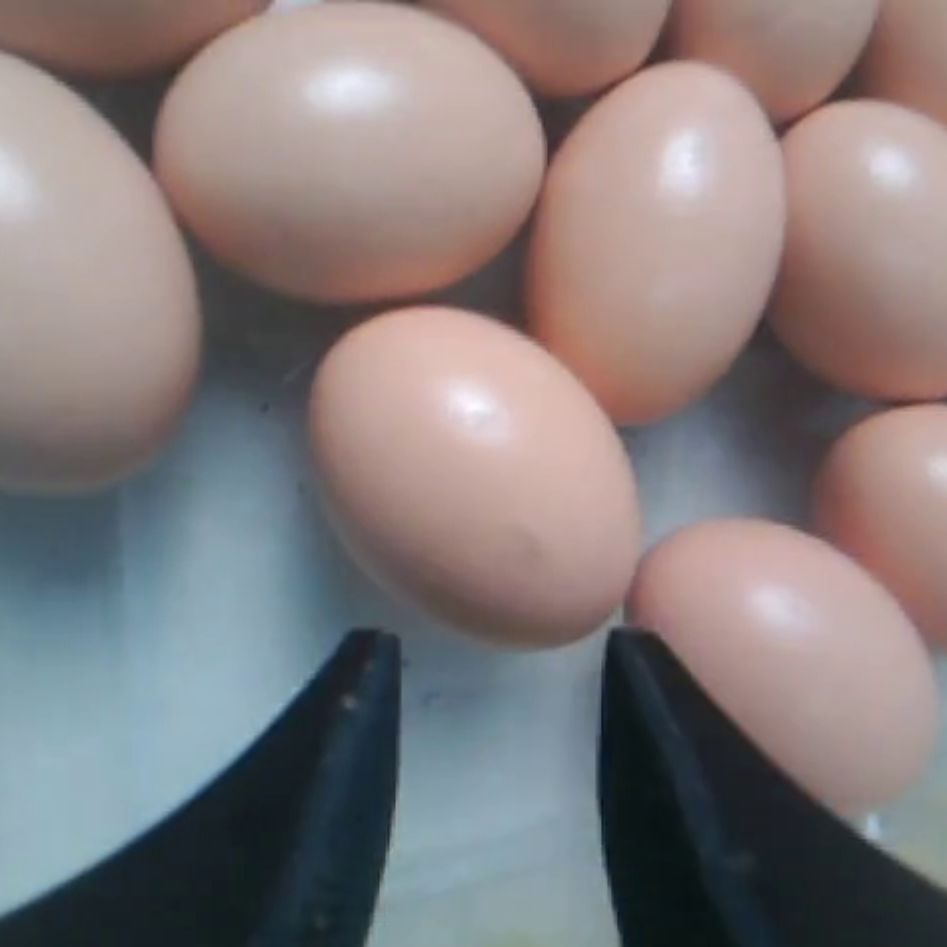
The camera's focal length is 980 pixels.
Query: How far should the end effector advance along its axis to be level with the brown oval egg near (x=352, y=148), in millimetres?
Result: 36 millimetres
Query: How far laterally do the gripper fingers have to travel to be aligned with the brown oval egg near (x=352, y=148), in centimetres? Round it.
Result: left: 2 centimetres
